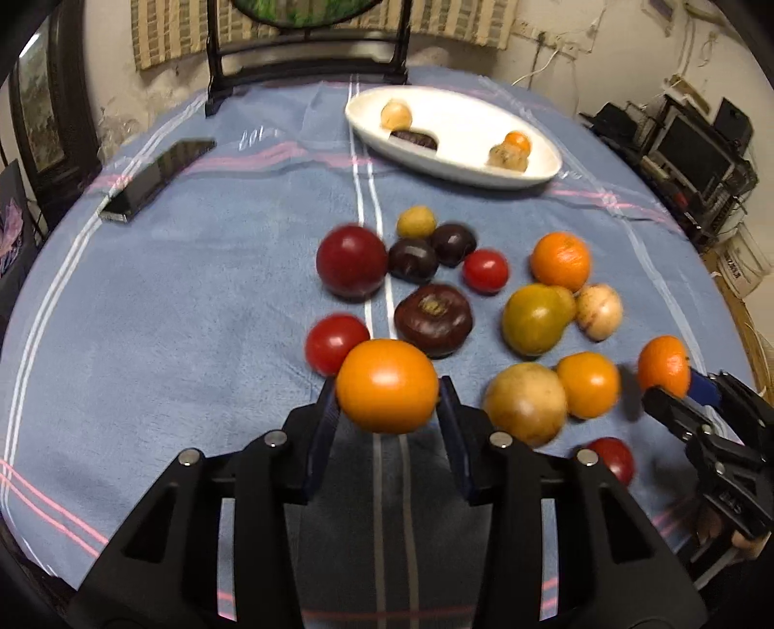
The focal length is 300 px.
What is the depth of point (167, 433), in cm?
11.4
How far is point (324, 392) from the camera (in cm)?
10.5
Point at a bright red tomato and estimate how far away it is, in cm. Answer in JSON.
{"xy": [334, 335], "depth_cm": 13.0}
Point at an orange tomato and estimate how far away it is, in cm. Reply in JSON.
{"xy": [385, 381], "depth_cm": 9.7}
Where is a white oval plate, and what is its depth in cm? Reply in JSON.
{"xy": [466, 125], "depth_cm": 33.9}
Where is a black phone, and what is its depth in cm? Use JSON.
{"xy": [154, 177], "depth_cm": 22.9}
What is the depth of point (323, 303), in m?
0.171
